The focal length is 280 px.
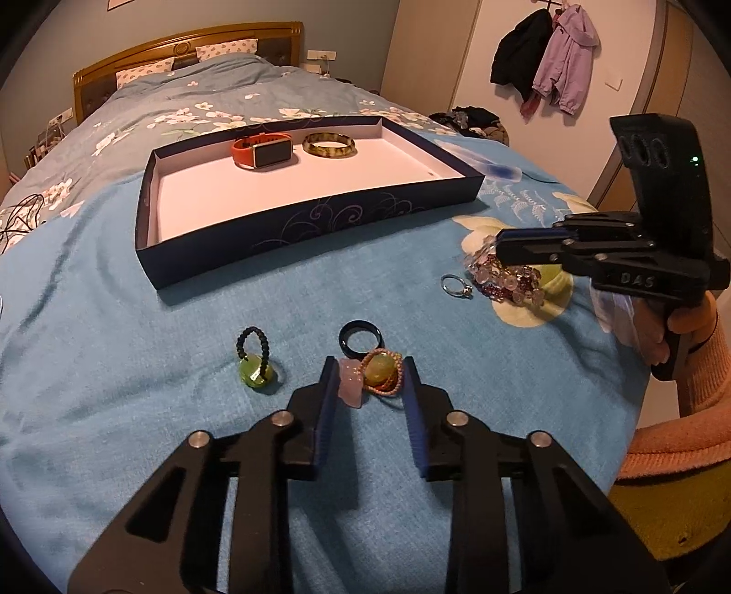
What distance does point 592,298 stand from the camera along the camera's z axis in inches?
8.09

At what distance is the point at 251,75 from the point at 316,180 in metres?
1.607

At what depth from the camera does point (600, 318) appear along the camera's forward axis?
190mm

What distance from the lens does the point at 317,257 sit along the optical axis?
176mm

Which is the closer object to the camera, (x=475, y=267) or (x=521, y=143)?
(x=475, y=267)

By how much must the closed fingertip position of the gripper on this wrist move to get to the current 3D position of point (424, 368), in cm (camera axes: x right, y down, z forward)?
(2.9, 0.3, 0.8)

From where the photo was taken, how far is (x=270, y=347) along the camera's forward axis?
0.131 metres

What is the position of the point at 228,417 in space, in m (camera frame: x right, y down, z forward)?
(-0.061, 0.053, 0.104)

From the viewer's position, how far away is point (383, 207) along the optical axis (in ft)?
0.669

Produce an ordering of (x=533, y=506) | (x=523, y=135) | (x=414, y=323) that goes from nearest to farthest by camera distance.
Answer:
1. (x=533, y=506)
2. (x=414, y=323)
3. (x=523, y=135)

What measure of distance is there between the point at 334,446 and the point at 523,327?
0.460 feet

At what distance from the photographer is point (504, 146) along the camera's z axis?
19.67 inches

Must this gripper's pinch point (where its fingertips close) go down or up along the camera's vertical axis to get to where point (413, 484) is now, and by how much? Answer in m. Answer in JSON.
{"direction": "down", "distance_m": 0.046}

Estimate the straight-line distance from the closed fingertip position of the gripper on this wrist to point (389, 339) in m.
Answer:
0.023

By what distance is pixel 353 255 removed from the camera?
0.184 metres

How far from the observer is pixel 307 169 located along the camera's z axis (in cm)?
25.3

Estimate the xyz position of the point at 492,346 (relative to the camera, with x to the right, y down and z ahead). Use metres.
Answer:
(0.074, 0.030, 0.154)

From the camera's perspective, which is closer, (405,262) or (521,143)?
(405,262)

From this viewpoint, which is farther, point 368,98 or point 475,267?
point 368,98

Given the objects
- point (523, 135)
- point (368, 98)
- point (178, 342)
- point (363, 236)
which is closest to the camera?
point (178, 342)

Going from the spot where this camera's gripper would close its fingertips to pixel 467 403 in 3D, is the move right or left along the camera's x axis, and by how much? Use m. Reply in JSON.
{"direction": "right", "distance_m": 0.050}

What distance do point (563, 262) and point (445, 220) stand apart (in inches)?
4.55

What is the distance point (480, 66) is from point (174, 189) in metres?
2.041

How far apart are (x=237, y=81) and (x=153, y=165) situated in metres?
1.442

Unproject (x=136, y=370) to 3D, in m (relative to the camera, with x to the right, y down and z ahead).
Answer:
(-0.118, 0.039, 0.103)

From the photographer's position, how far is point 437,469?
0.212ft

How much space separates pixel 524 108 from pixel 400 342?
1.791 metres
